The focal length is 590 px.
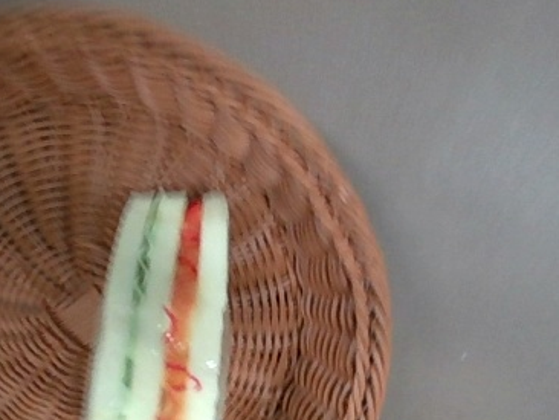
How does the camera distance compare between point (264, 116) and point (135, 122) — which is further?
point (135, 122)

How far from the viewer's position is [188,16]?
0.946 ft

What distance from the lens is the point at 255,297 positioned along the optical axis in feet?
0.97

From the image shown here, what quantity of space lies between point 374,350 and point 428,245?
0.07 m

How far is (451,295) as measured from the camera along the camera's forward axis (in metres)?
0.31

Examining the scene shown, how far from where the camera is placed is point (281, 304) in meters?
0.30

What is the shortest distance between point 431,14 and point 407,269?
0.12 metres

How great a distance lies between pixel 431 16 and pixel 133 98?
14.5 centimetres

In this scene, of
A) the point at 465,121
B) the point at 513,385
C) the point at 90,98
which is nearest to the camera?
the point at 90,98

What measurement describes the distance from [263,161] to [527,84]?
13.3 centimetres

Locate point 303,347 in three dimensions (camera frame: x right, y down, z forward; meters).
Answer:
(0.012, 0.071, 0.304)

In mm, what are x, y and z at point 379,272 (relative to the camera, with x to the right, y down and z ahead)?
(43, 27, 258)

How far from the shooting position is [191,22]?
289mm

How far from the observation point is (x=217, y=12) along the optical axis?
289 mm

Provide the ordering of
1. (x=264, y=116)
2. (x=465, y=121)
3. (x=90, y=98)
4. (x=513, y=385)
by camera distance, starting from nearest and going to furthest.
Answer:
(x=264, y=116), (x=90, y=98), (x=465, y=121), (x=513, y=385)

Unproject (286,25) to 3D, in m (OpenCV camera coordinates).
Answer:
(0.003, -0.088, 0.290)

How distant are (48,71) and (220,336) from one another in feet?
0.47

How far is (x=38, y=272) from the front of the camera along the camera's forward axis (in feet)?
0.97

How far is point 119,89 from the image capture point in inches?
10.62

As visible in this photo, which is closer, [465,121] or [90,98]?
[90,98]

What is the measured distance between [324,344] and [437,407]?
87mm

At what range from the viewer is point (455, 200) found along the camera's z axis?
30.6 centimetres
